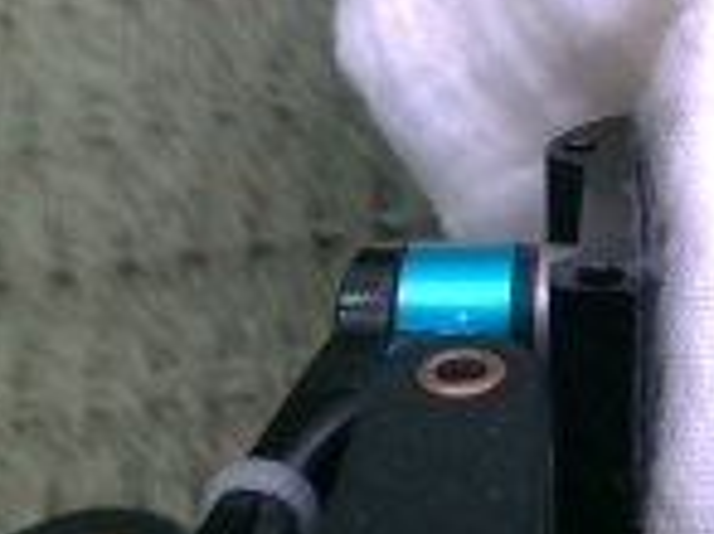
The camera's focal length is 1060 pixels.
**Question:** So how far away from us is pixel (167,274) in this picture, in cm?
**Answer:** 17.9 centimeters

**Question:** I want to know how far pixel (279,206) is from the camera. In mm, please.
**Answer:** 177 millimeters

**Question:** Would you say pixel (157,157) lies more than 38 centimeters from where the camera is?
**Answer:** No

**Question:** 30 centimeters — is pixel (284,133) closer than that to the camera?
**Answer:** Yes

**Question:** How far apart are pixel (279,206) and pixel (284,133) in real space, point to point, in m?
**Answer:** 0.012 meters

